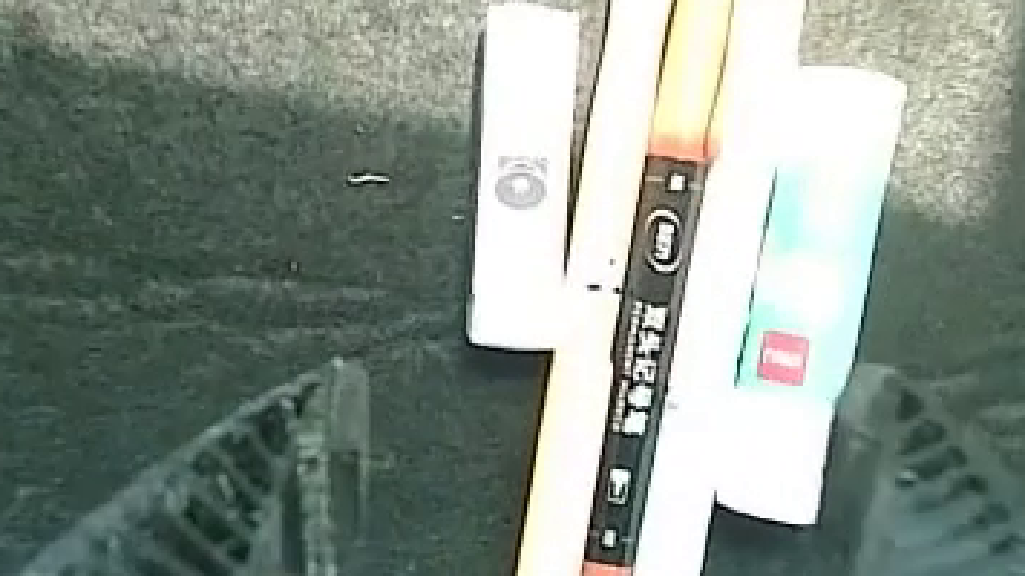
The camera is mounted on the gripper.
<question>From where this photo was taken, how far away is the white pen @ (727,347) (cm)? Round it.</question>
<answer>24cm</answer>
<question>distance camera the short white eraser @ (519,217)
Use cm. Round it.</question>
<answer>24cm</answer>
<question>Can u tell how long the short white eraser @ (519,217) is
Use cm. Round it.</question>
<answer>6cm</answer>
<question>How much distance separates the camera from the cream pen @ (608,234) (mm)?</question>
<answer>242mm</answer>
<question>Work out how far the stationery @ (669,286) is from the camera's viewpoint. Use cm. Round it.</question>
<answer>24cm</answer>
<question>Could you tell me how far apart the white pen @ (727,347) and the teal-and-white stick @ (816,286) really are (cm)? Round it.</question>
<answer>2cm</answer>
